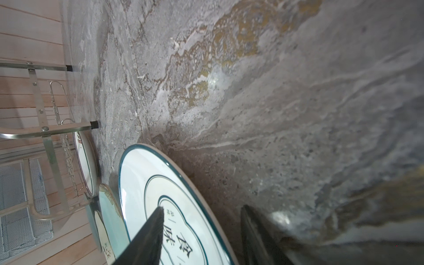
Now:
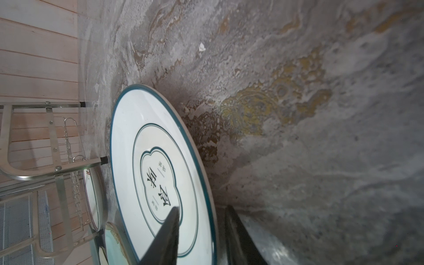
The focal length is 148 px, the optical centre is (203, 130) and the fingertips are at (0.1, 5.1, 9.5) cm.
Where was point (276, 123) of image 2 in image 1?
[273, 34]
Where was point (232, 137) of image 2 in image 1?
[224, 64]
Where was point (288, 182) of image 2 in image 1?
[281, 102]
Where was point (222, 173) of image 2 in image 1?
[213, 109]
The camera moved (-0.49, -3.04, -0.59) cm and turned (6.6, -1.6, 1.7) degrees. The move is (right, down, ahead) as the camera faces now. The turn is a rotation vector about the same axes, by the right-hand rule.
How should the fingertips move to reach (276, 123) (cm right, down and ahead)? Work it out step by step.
Match in image 1: (273, 34)
Lens distortion: small
Without the rotation = (273, 34) rotated by (-6.6, 1.6, -1.7) degrees = (271, 54)
Parallax in y = 54 - 123 = -69 px
Pixels from centre = 54 - 130 = -76 px
Depth = (focal length * move down - pixels from centre * move ahead) / parallax = (148 * (-3.04) - (-76) * (-0.59)) / (-69) = (-449.92 - 44.84) / (-69) = -494.76 / (-69) = 7.2 cm
Right of the camera = (x - centre x) * depth / focal length = (276 - 203) * 7.2 / 148 = 3.6 cm
Down from the camera = (y - centre y) * depth / focal length = (123 - 130) * 7.2 / 148 = -0.3 cm
Offset = (right, down, depth) - fingertips = (3.6, -0.3, 7.2) - (0.1, 5.1, 9.5) = (3.5, -5.4, -2.3) cm
Between the fingers? no
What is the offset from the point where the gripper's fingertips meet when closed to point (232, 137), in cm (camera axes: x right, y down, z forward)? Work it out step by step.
Match in image 1: (224, 64)
Lens distortion: small, but non-square pixels can throw off triangulation
Depth by eye ≈ 9.7 cm
Right of the camera = (x - centre x) * depth / focal length = (232 - 203) * 9.7 / 148 = 1.9 cm
Down from the camera = (y - centre y) * depth / focal length = (137 - 130) * 9.7 / 148 = 0.5 cm
Offset = (right, down, depth) - fingertips = (1.9, 0.5, 9.7) - (0.1, 5.1, 9.5) = (1.8, -4.6, 0.2) cm
Between the fingers? no
